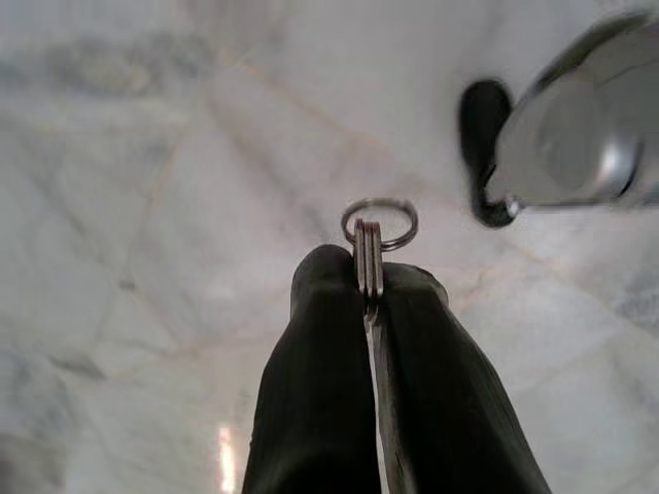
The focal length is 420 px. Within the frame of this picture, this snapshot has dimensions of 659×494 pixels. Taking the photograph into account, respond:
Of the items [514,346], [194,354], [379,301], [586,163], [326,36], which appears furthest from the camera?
[194,354]

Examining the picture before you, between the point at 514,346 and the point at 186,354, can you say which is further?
the point at 186,354

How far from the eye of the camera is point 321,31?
0.56 m

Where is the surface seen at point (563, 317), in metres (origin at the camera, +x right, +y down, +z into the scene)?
(0.347, 0.112, 0.633)

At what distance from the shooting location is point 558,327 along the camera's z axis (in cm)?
63.9

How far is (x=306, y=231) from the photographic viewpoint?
647 millimetres

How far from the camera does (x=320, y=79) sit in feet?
1.88

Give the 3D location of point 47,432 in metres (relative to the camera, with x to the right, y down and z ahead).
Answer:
(-0.619, 0.409, 0.902)

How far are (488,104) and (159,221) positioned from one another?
532mm

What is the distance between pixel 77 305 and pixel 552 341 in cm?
85.0

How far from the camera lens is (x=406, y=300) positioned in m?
0.07

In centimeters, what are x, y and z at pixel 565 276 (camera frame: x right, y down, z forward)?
(33.9, 4.8, 61.3)

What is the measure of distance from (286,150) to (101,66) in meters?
0.30

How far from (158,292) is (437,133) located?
21.47 inches

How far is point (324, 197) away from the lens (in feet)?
2.05

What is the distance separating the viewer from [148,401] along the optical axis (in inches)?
32.94

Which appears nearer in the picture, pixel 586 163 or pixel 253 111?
pixel 586 163

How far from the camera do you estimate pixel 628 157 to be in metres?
0.21

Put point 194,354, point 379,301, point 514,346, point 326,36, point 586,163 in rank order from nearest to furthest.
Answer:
point 379,301 < point 586,163 < point 326,36 < point 514,346 < point 194,354

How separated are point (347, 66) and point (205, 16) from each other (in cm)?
20.6

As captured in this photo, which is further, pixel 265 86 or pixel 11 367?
pixel 11 367

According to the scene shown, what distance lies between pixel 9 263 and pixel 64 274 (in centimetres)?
12.3

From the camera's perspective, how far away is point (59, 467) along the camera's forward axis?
92.7cm
